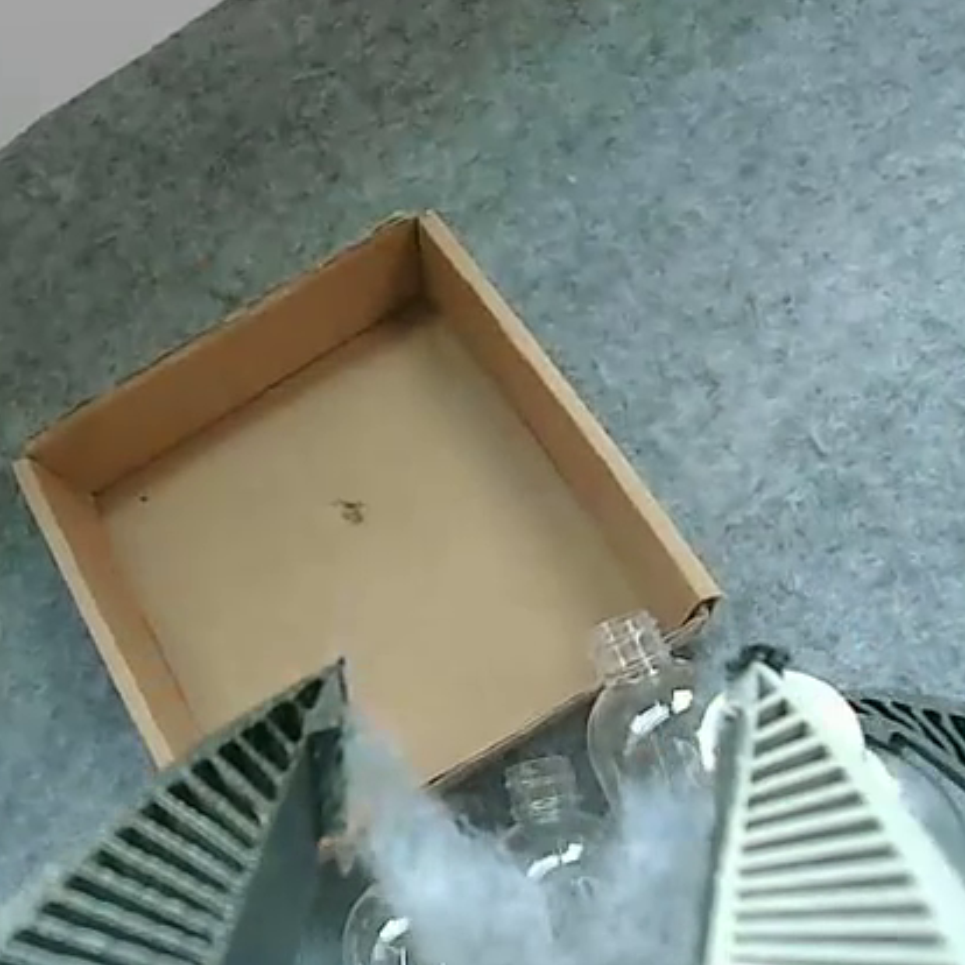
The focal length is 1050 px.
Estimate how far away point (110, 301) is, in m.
0.39
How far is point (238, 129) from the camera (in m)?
0.40
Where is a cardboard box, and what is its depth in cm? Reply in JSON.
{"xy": [402, 567], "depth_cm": 33.5}
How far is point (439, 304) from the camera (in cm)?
35.4
